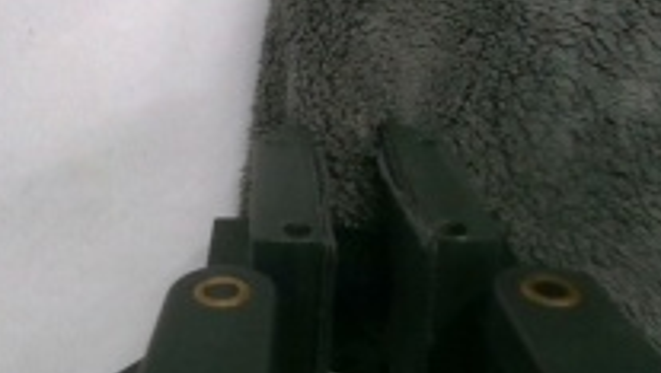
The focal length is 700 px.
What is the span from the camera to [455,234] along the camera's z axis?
0.080 meters

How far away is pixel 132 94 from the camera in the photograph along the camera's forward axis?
124mm

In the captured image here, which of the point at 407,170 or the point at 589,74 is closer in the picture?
the point at 407,170

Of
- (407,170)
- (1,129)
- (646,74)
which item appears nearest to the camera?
(407,170)

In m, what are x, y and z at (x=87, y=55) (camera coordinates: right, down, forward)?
(-0.045, -0.024, 0.123)

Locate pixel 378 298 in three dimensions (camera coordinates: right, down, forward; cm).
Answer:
(0.6, 1.5, 9.7)

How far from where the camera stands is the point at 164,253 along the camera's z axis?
11.8cm

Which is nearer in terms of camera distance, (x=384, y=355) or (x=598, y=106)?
(x=384, y=355)

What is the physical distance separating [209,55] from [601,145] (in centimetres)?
7.5

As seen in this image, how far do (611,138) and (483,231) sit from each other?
0.065m

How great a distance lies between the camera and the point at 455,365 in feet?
0.263

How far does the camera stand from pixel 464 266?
7.8cm

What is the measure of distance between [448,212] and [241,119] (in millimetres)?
54

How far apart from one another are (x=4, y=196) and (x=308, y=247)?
0.064m

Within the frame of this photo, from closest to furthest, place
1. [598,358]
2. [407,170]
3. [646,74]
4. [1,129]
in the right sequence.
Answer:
[598,358]
[407,170]
[1,129]
[646,74]

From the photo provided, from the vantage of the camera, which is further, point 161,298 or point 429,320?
point 161,298

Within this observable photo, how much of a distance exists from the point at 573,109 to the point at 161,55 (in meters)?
0.077

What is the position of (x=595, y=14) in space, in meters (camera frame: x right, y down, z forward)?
(0.052, -0.034, 0.138)

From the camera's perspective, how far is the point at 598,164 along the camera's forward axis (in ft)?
0.430

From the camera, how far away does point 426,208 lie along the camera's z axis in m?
0.084

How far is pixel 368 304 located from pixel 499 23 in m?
0.064

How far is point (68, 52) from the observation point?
12.2cm

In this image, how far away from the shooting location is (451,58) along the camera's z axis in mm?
128
